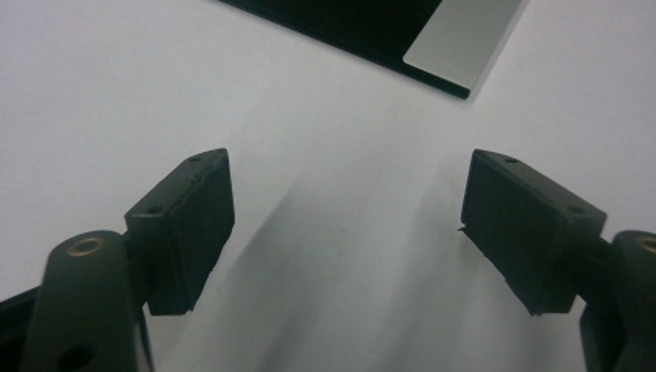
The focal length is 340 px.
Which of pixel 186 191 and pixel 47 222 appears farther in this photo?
pixel 47 222

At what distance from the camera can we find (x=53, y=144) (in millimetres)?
133

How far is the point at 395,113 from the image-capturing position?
0.423 feet

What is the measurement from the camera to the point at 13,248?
4.52 inches

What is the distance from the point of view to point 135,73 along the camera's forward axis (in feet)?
0.481

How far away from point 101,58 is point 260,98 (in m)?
0.081

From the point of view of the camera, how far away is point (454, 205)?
0.112m

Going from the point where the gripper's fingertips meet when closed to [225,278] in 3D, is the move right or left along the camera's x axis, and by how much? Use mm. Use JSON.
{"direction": "left", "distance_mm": 37}

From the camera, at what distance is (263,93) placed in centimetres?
13.7

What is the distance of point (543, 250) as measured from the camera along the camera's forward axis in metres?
0.071

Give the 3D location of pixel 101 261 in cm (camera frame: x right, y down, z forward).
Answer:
(-4.2, 1.4, 6.2)

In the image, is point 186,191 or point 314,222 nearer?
point 186,191

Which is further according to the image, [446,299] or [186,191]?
[446,299]

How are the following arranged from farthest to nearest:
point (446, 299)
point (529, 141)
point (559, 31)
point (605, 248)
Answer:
point (559, 31)
point (529, 141)
point (446, 299)
point (605, 248)

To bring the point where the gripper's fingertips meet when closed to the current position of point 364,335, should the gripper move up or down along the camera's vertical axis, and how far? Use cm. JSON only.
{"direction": "down", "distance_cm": 4.8}

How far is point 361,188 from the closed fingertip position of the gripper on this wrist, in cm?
1.2

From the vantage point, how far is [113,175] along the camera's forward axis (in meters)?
0.125

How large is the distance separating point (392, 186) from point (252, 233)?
50mm

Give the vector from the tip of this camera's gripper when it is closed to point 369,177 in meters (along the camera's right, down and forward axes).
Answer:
(0.010, 0.002, 0.010)

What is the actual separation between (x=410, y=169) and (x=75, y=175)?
12.5 cm

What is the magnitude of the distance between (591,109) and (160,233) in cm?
14.9

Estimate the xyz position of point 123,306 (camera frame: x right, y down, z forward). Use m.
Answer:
(-0.032, 0.019, 0.053)

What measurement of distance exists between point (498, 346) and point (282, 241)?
0.070 meters

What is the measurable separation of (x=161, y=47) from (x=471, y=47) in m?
0.137

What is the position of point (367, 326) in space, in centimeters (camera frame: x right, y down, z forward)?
(1.1, 4.1, 9.7)

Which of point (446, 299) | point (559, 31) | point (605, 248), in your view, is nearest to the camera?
point (605, 248)

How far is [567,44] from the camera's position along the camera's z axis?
0.138 m
